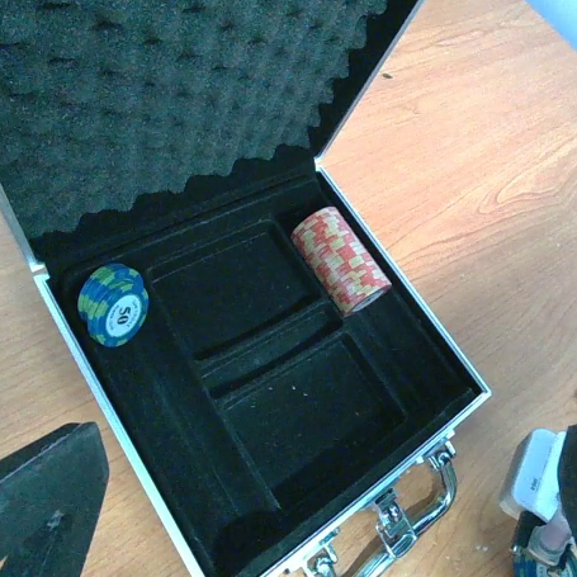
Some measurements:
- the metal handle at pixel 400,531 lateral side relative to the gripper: right
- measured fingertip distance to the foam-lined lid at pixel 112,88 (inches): 7.0
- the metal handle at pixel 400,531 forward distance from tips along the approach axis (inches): 4.9
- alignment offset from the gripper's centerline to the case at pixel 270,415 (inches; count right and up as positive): [-1.5, -5.3]
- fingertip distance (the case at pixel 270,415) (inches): 8.6
